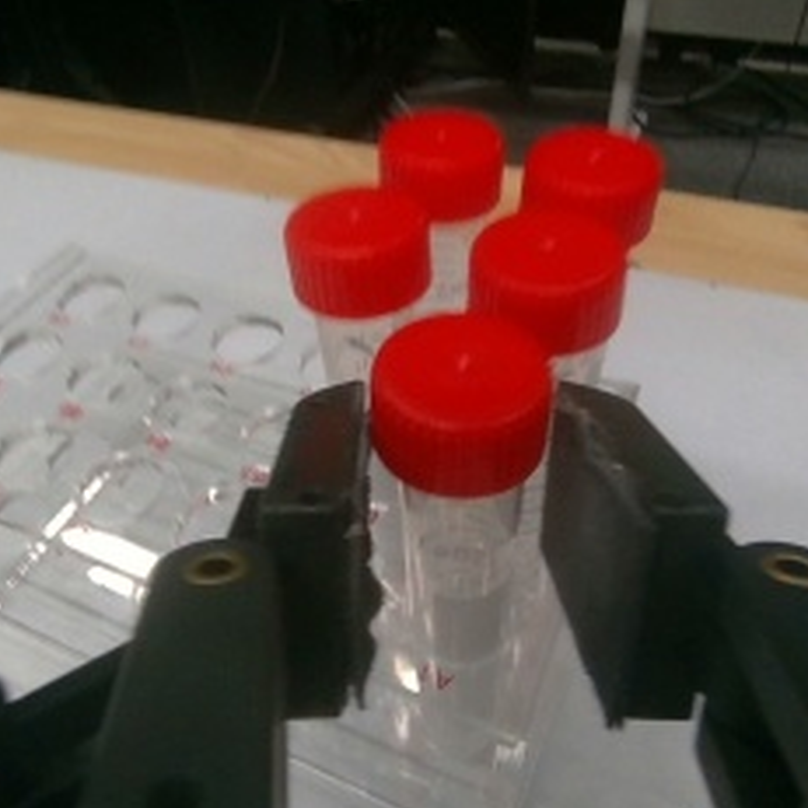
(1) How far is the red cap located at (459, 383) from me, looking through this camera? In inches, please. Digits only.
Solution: 3.0
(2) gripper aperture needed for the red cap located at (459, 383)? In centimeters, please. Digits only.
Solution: 1.8
